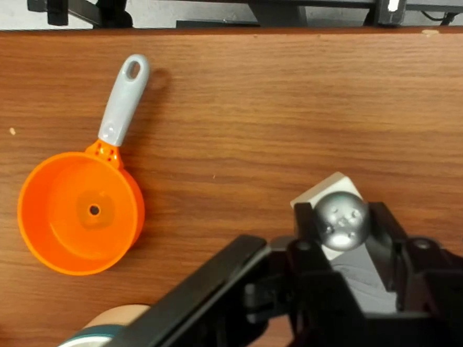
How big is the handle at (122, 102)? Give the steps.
True size ≈ 6.5 cm
Opposite edges: (107, 143), (141, 55)
Apparent size = √((141 − 107)² + (143 − 55)²) = 94 px
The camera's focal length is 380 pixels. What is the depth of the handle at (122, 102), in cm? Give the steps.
Depth = focal length × true size / apparent size = 380 × 6.5 / 94 = 26.3 cm
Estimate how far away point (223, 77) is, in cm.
27.7
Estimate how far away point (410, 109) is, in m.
0.265
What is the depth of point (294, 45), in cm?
26.7
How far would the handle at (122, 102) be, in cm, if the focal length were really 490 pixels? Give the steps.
Depth = focal length × true size / apparent size = 490 × 6.5 / 94 = 33.9 cm
